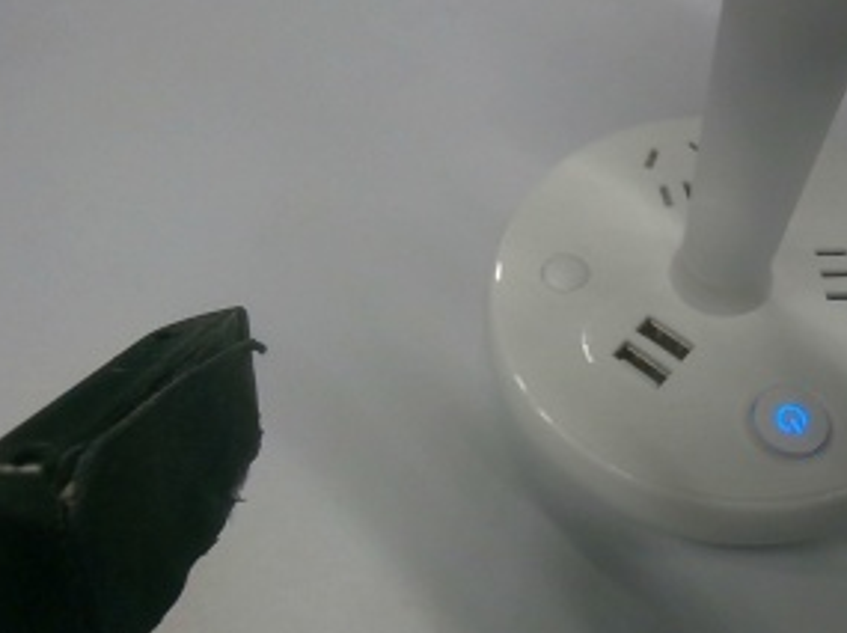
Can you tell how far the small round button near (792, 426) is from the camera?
0.138 m
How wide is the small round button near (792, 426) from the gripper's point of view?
0.015 m
